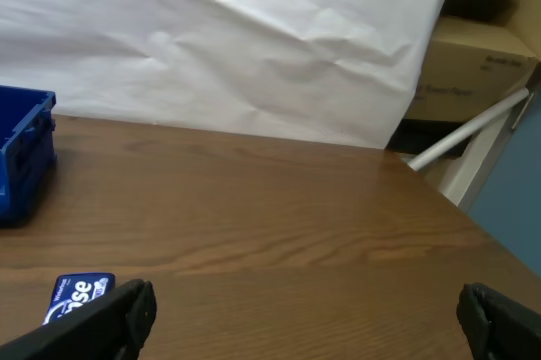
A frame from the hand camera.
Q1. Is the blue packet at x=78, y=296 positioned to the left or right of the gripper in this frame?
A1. Left.

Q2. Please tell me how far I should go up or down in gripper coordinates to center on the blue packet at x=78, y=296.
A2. Down: 11.4 cm.

